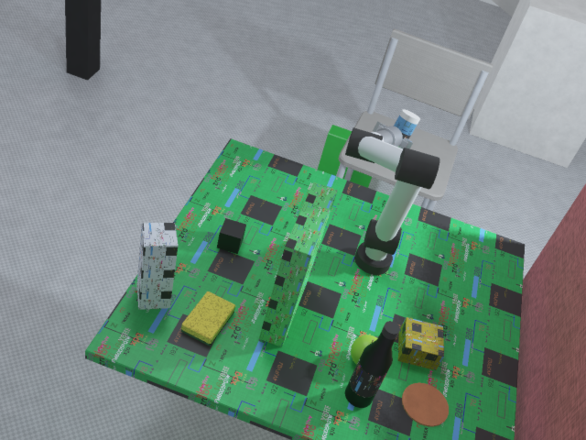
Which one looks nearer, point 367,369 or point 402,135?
point 367,369

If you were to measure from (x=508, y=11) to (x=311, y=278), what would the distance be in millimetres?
4347

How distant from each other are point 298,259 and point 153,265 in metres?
0.303

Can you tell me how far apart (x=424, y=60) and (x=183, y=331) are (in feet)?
5.730

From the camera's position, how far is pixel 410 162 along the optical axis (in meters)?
1.385

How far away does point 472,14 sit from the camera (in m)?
5.123

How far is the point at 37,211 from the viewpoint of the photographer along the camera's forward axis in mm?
2770

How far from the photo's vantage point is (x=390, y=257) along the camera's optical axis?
1688 millimetres

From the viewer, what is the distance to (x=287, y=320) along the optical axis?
55.22 inches

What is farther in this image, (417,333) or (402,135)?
(402,135)

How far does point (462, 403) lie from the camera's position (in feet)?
4.772

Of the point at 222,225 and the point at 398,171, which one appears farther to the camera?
the point at 222,225

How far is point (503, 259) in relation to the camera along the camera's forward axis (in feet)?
5.979

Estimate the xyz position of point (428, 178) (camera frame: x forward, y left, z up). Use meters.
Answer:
(1.389, -0.276, 0.085)

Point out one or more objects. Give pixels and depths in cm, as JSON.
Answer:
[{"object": "bottle", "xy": [372, 368], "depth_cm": 130.4}, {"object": "coaster", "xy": [425, 404], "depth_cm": 142.8}]

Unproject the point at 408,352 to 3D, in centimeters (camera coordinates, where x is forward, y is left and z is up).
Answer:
(147.6, -25.2, -28.7)

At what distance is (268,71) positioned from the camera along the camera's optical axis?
3.921 m

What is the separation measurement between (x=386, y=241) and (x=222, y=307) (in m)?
0.424
